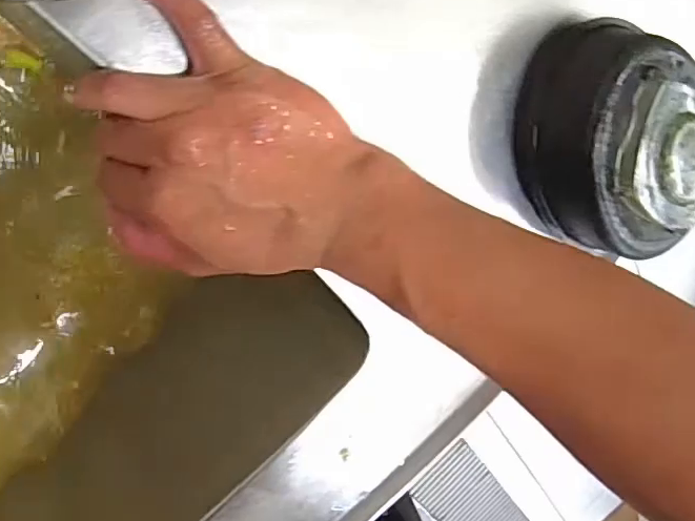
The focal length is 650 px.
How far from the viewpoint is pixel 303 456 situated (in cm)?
36.6

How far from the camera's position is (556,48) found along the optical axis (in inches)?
13.54

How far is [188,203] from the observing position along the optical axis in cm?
26.1

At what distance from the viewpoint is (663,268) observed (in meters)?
1.778

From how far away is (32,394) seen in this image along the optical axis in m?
0.538

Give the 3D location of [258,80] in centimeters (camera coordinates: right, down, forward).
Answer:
(-3.5, -7.7, 26.7)

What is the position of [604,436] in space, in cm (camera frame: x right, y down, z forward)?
(9.6, 5.9, 21.6)

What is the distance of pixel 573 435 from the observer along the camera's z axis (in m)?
0.228

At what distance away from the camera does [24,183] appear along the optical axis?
1.646ft

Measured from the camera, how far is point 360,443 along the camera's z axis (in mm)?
380

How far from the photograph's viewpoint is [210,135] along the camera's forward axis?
0.261 meters
